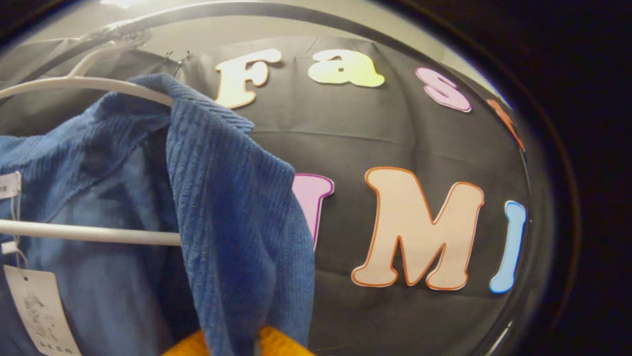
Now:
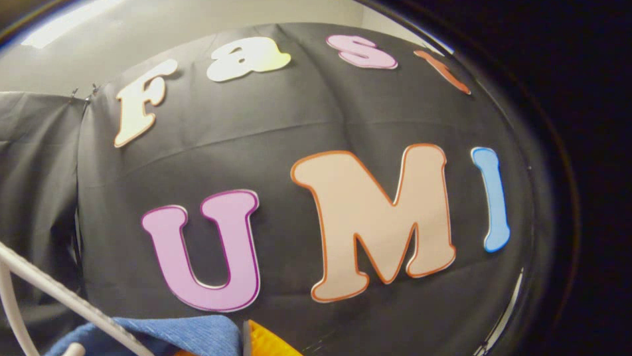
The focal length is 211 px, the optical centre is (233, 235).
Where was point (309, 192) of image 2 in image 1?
[374, 194]
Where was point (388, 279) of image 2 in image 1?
[411, 281]
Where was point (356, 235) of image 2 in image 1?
[399, 237]
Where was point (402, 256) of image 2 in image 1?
[427, 267]
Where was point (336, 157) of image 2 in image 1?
[402, 174]
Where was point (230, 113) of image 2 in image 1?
[326, 112]
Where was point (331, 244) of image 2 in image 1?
[379, 239]
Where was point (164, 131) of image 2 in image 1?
[262, 110]
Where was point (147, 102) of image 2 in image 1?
[248, 81]
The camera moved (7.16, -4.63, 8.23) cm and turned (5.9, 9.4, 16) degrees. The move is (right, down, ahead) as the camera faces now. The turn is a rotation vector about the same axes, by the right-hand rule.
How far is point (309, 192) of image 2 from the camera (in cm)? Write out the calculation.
In image 1: (374, 194)
Lens distortion: too large to triangulate
Depth ≈ 36.0 cm
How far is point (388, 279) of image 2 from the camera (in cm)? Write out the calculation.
In image 1: (411, 281)
Lens distortion: too large to triangulate
Depth ≈ 32.6 cm
